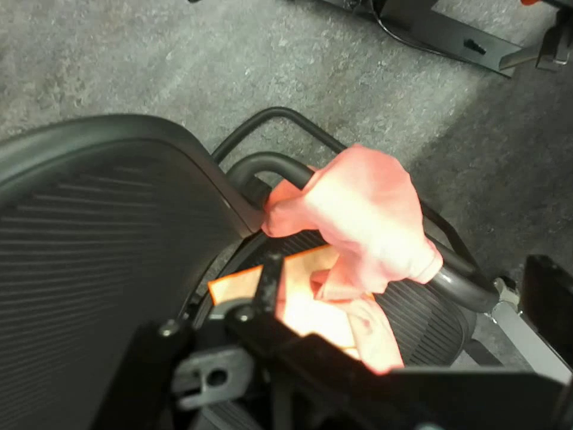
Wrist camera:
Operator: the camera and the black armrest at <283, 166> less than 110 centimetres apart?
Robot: Yes
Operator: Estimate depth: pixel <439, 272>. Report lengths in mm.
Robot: 497 millimetres.
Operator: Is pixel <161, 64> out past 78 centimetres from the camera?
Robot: Yes
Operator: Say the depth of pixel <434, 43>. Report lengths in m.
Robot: About 0.994 metres from the camera.
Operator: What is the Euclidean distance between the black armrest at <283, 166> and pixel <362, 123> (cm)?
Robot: Estimated: 69.6 centimetres.
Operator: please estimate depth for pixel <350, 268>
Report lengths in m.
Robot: Maybe 0.593 metres.
